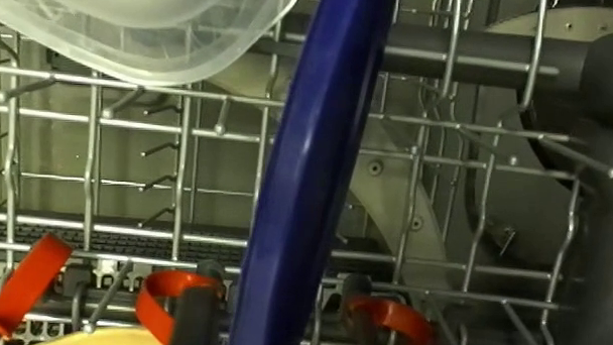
Identify whichever of pixel (518, 309) and pixel (50, 240) lies farther from the camera. Use a full sentence.
Of pixel (518, 309) and pixel (50, 240), the more distant from the viewpoint is pixel (518, 309).
Does pixel (405, 29) sit beyond the 20 centimetres mark from the camera? Write 1 for yes and 0 for no.
1
Need the camera-distance difference: pixel (436, 295) minus pixel (50, 25). Answer in cm. Use a full sentence.
The depth offset of pixel (436, 295) relative to pixel (50, 25) is 12.0 centimetres.
Which has the larger distance to the camera, pixel (176, 52) or pixel (526, 103)? Use a full sentence.
Checking pixel (176, 52) against pixel (526, 103), the farther from the camera turns out to be pixel (526, 103).
What's the spatial distance between pixel (526, 103) and pixel (405, 29) in cm? Use a full sentence.
The distance separating pixel (526, 103) and pixel (405, 29) is roughly 6.8 centimetres.
